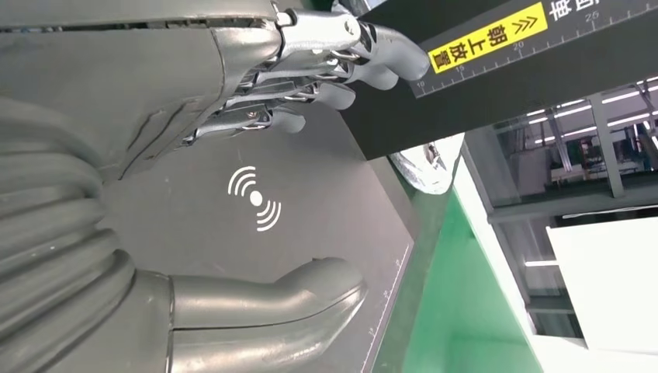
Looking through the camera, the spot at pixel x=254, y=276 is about 10.3 in away.
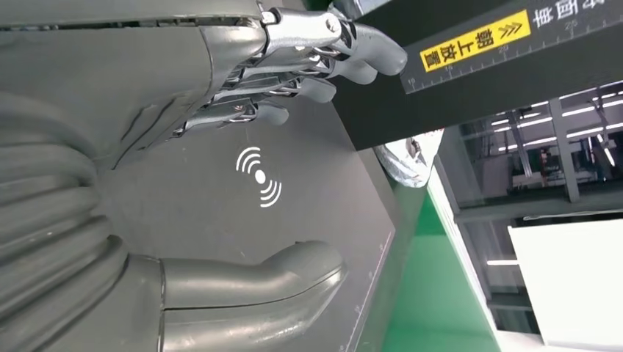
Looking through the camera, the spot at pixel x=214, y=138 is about 9.8 in away.
